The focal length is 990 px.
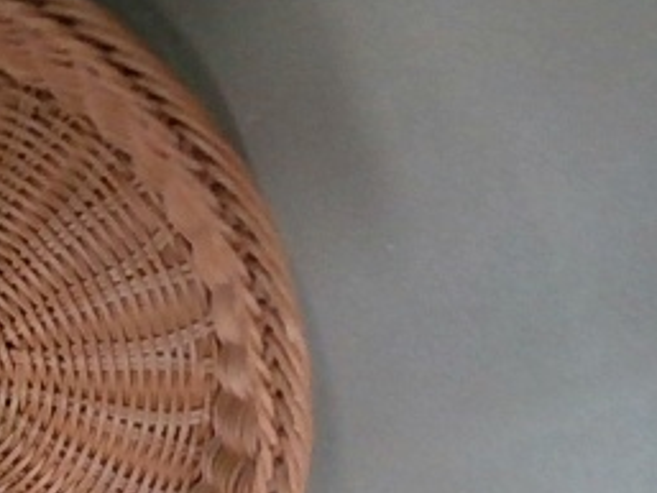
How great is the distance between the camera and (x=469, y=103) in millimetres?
342

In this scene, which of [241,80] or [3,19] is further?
[241,80]

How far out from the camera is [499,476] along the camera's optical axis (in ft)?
1.182

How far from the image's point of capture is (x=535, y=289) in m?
0.350

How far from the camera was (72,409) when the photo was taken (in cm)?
35.2

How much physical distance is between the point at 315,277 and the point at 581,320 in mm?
93

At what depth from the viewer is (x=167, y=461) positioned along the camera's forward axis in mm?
358

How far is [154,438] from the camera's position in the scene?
355mm

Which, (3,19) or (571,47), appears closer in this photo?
(3,19)

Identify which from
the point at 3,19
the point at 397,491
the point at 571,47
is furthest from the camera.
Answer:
the point at 397,491

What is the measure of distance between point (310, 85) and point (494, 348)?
0.112 meters

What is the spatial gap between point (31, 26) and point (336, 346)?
15.0 cm

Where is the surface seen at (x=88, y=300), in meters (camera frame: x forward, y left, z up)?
(0.351, 0.087, -0.019)

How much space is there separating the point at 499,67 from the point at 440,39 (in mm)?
22

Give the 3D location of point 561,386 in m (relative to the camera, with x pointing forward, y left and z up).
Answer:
(0.354, -0.081, -0.050)

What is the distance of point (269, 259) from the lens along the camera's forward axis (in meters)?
0.308

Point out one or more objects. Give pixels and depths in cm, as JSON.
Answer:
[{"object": "basket", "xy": [231, 343], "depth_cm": 33.3}]

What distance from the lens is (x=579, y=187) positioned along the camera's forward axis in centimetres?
34.3
